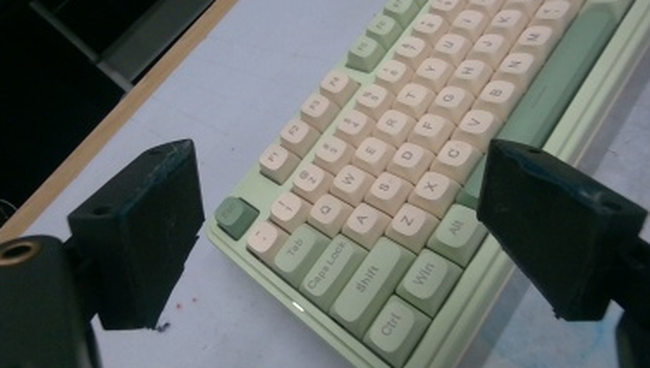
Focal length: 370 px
### The keyboard at (404, 193) and the spot at (358, 203): distance? In cm, please. No need to be exact. Reply in plain English.
The segment joining the keyboard at (404, 193) and the spot at (358, 203) has a length of 2 centimetres.

### Estimate the real-world distance between the spot at (363, 105) and the spot at (169, 131). In cm, please. No need to be exact. Reply in plain English.
As the crow flies, the spot at (363, 105) to the spot at (169, 131) is 21 centimetres.

### Depth estimate for the keyboard at (404, 193), please. In cm, please. No need to be exact. Reply in plain English.
From where the picture was taken, the keyboard at (404, 193) is about 17 centimetres away.

### is the spot at (561, 107) closer than 7 centimetres to the camera
no

### depth of the spot at (358, 203)
In cm, please. No need to be exact. Reply in plain English.
From where the picture was taken, the spot at (358, 203) is about 18 centimetres away.

